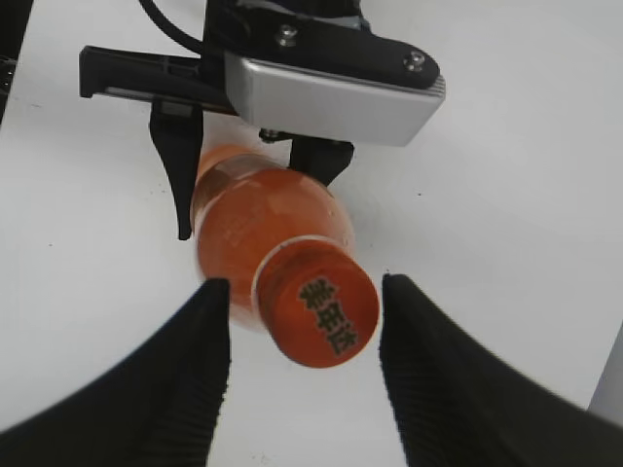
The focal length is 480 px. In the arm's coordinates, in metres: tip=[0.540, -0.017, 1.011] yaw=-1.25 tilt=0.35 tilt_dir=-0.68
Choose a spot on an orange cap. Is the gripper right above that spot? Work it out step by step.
Orange cap: at (316, 297)
Where the gripper would land: (309, 315)
Gap right in the picture ≈ -0.001 m
Gap up in the picture ≈ 0.008 m
Picture right, in the arm's axes = (cos(yaw), sin(yaw)) = (cos(-1.25), sin(-1.25)) = (0.315, -0.949)
Picture up, in the arm's axes = (-sin(yaw), cos(yaw)) = (0.949, 0.315)
Move = gap right · picture right + gap up · picture up = -0.001 · (0.315, -0.949) + 0.008 · (0.949, 0.315) = (0.007, 0.003) m
New position = tip + move = (0.540, -0.017) + (0.007, 0.003) = (0.547, -0.014) m
Length of the move = √(0.007² + 0.003²) = 0.008 m
Lined up (within 0.02 m)? 0.008 < 0.02, so yes
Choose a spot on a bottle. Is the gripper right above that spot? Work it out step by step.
Bottle: at (274, 233)
Where the gripper would land: (309, 315)
Gap right in the picture ≈ -0.004 m
Gap up in the picture ≈ 0.016 m
Picture right, in the arm's axes = (cos(yaw), sin(yaw)) = (cos(-1.25), sin(-1.25)) = (0.315, -0.949)
Picture up, in the arm's axes = (-sin(yaw), cos(yaw)) = (0.949, 0.315)
Move = gap right · picture right + gap up · picture up = -0.004 · (0.315, -0.949) + 0.016 · (0.949, 0.315) = (0.014, 0.009) m
New position = tip + move = (0.540, -0.017) + (0.014, 0.009) = (0.554, -0.008) m
Length of the move = √(0.014² + 0.009²) = 0.017 m
Lined up (within 0.02 m)? 0.017 < 0.02, so yes
